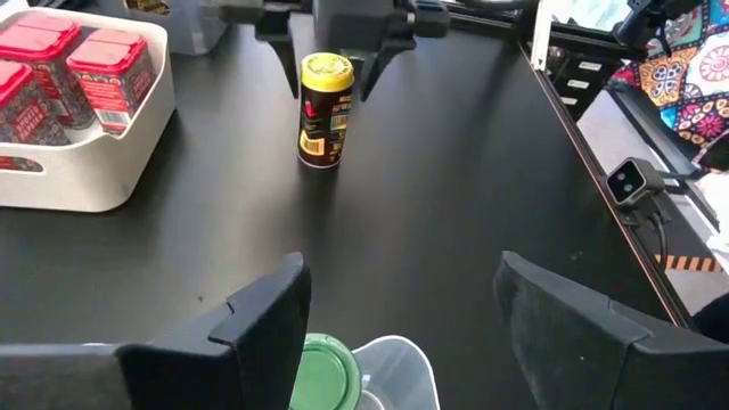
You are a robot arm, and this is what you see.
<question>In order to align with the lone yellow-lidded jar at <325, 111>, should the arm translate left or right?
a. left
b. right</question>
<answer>a</answer>
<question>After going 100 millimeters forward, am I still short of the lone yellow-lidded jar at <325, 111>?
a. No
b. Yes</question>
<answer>b</answer>
